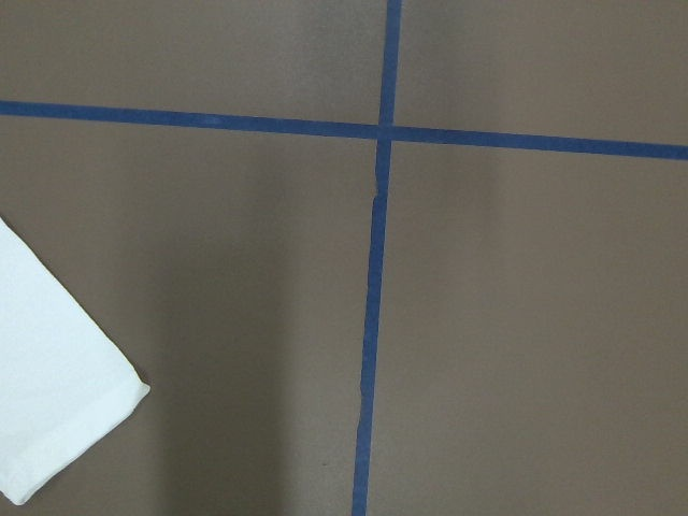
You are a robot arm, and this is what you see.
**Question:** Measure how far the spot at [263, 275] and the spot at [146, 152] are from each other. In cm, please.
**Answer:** The distance is about 11.8 cm.

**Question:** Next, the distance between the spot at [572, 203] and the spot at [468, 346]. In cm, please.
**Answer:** About 12.3 cm, straight-line.

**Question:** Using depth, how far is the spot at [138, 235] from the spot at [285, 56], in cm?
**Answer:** ~16.1 cm

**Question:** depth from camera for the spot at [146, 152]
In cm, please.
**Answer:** The camera is 34.5 cm from the spot at [146, 152].

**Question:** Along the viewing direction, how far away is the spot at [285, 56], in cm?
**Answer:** Approximately 34.5 cm.

